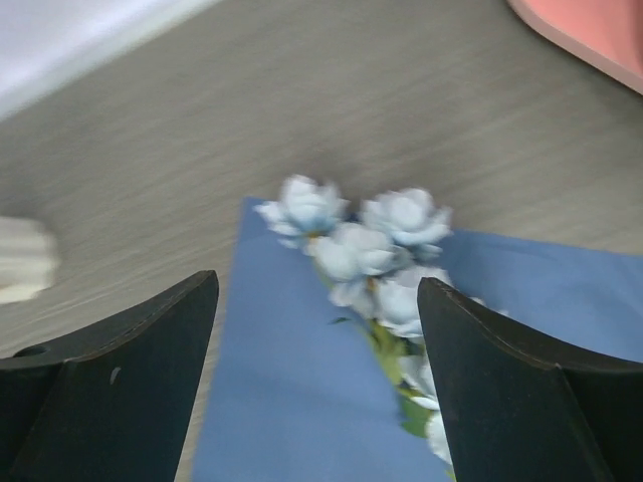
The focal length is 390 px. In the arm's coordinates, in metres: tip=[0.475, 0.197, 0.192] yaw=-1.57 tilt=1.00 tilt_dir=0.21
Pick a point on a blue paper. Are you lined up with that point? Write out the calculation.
Blue paper: pixel (304, 411)
Where the gripper would land if it went straight down: (372, 283)
Error right in the image ≈ -0.064 m
Error up in the image ≈ -0.105 m
Image right, in the arm's axes = (cos(yaw), sin(yaw)) = (cos(-1.57), sin(-1.57)) = (0.001, -1.000)
Image up, in the arm's axes = (-sin(yaw), cos(yaw)) = (1.000, 0.001)
Move = error right · image right + error up · image up = -0.064 · (0.001, -1.000) + (-0.105) · (1.000, 0.001) = (-0.105, 0.064) m
New position = tip + move = (0.475, 0.197) + (-0.105, 0.064) = (0.370, 0.261) m
Distance to move = √((-0.105)² + 0.064²) = 0.123 m
Lined up (within 0.02 m)? 0.123 ≥ 0.02, so no
